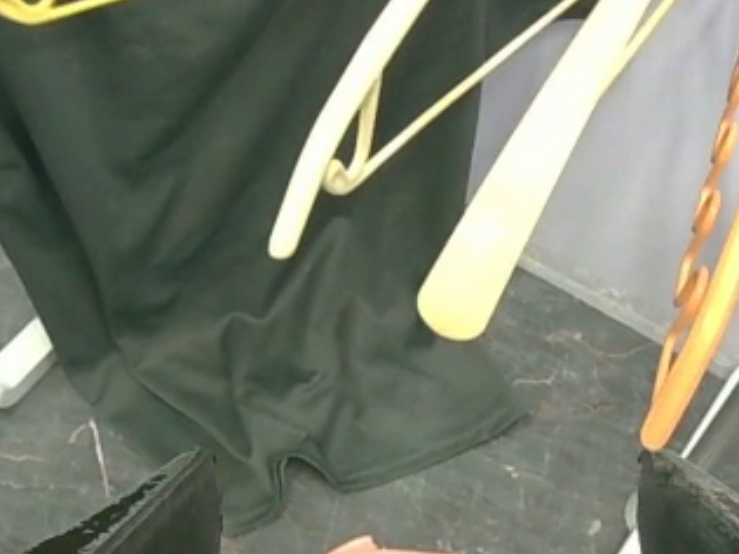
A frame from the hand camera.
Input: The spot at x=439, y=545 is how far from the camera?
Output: About 0.662 metres from the camera.
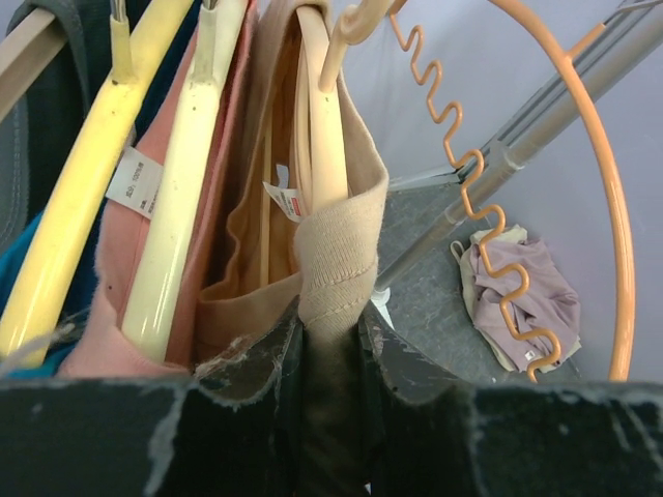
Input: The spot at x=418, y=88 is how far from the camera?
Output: About 0.562 metres from the camera.
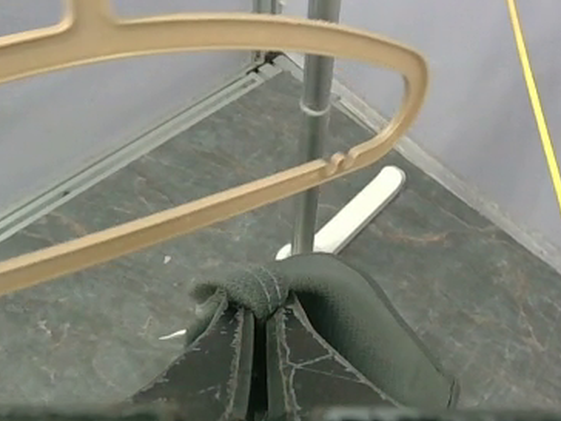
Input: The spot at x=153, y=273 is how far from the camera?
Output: About 0.673 metres from the camera.
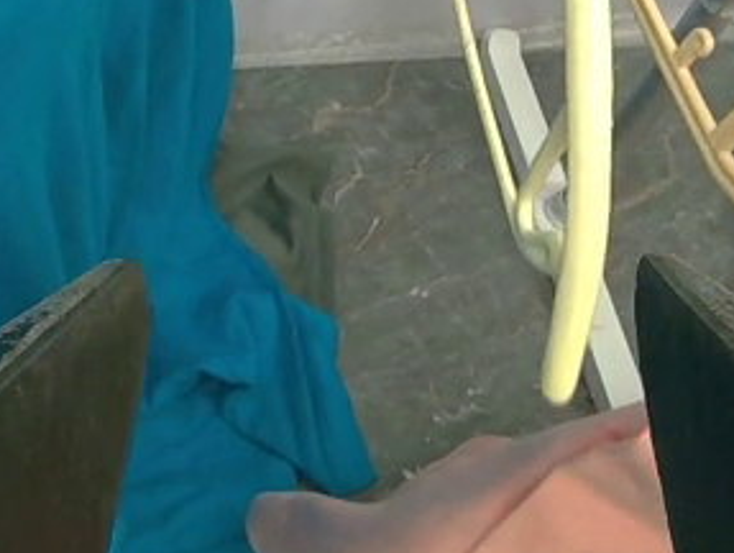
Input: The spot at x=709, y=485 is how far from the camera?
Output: About 0.117 metres from the camera.
